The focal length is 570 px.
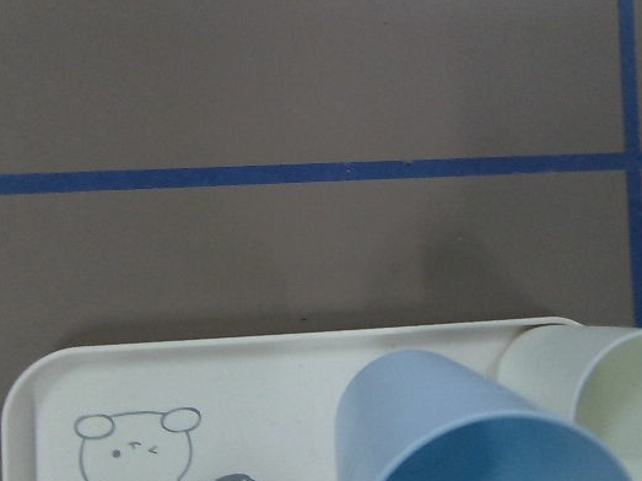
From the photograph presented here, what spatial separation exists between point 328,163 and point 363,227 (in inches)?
1.52

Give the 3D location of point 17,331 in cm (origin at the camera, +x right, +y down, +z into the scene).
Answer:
(-14.7, 4.4, 27.4)

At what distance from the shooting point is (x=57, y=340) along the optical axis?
278mm

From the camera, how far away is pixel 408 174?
1.009ft

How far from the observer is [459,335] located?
1.014ft

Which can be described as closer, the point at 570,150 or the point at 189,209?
the point at 189,209

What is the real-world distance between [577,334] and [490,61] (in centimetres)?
15.1

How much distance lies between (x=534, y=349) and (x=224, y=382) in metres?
0.155

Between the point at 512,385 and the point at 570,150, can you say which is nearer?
the point at 512,385

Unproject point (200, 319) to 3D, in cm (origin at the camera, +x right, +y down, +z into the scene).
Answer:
(-6.1, 4.0, 28.9)

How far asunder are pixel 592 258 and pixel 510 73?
0.114 metres

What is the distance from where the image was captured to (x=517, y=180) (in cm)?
31.8

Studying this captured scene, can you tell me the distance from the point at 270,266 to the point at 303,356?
49 mm

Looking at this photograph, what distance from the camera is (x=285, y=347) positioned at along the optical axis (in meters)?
0.294

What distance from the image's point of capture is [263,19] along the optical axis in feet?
0.965

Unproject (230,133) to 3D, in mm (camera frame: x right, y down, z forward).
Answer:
(-47, -55, 292)

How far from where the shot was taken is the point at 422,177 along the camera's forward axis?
0.309m

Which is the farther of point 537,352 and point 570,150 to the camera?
point 570,150

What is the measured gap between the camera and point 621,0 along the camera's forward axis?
0.328 metres

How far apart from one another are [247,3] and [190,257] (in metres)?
0.135

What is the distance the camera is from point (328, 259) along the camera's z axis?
0.985 feet
